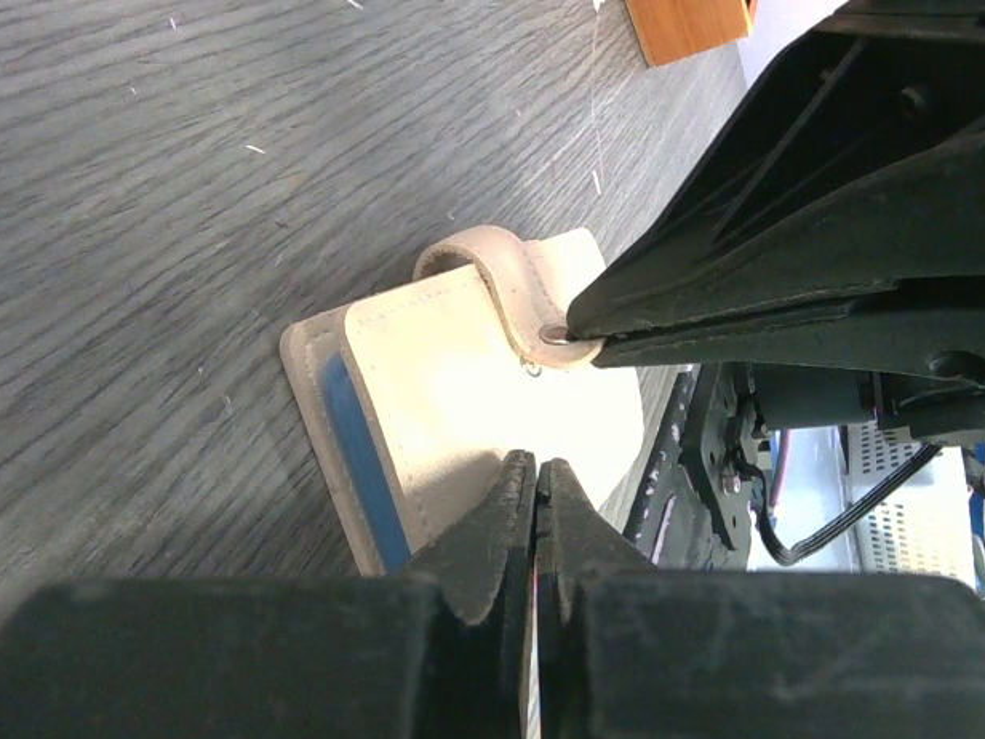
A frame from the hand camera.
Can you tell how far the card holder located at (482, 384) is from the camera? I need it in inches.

About 5.6 inches

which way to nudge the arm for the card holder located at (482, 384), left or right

Left

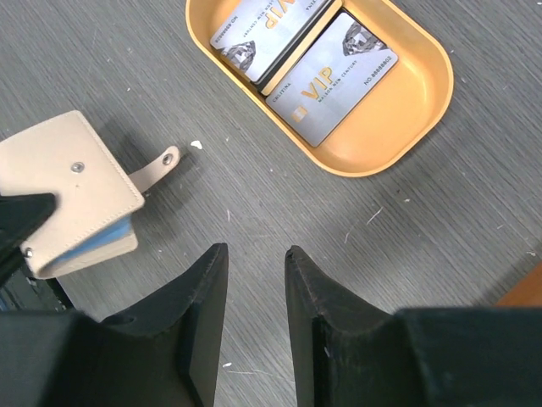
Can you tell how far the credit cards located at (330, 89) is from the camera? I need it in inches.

About 10.5 inches

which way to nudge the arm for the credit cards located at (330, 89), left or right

Right

